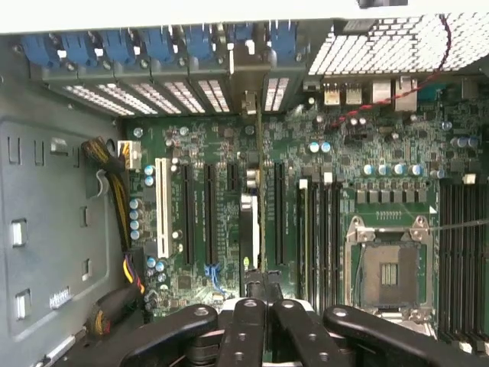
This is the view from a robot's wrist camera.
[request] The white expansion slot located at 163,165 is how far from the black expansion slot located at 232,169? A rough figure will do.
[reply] My estimate is 6 cm.
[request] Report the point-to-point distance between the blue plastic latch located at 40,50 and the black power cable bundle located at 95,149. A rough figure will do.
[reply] Estimated: 7 cm.
